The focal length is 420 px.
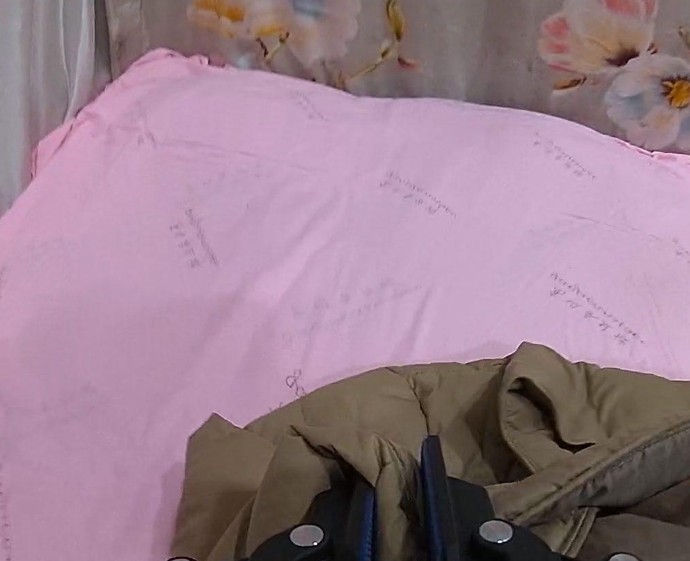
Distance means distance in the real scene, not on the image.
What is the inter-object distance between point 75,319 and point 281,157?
0.886 ft

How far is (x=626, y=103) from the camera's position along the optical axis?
21.10 inches

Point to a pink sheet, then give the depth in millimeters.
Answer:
(330,255), 342 millimeters

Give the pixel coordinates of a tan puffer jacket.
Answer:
(638, 502)

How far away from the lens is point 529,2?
0.462 meters

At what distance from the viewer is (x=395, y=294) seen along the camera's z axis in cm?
30.8

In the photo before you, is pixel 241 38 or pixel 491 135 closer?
pixel 491 135

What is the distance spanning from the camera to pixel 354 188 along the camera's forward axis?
1.406ft

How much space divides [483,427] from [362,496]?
102 millimetres

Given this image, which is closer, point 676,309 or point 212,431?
point 212,431

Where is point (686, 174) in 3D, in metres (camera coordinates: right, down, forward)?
(0.564, -0.209, 0.527)

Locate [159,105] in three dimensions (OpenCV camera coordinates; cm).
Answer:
(-24.7, -23.5, 48.5)

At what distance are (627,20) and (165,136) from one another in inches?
25.33

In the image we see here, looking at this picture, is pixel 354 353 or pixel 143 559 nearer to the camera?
pixel 143 559

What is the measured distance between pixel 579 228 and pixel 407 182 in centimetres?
19.0

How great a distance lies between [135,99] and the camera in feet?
1.613

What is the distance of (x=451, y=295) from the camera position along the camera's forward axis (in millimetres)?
309

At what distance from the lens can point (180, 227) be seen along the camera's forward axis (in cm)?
36.7

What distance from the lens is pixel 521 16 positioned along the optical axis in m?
0.482

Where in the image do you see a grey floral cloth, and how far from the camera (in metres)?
(501, 1), 0.475 metres
